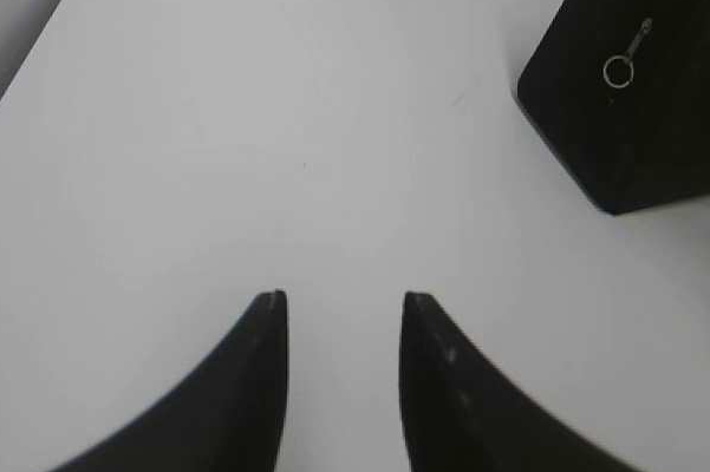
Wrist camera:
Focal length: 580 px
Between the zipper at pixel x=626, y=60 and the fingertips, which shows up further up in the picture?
The zipper at pixel x=626, y=60 is further up in the picture.
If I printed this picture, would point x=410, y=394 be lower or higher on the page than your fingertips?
In the picture, point x=410, y=394 appears lower than the fingertips.
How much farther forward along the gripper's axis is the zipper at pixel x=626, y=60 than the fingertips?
294 millimetres.
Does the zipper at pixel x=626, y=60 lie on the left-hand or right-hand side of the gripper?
From what I can see, right.
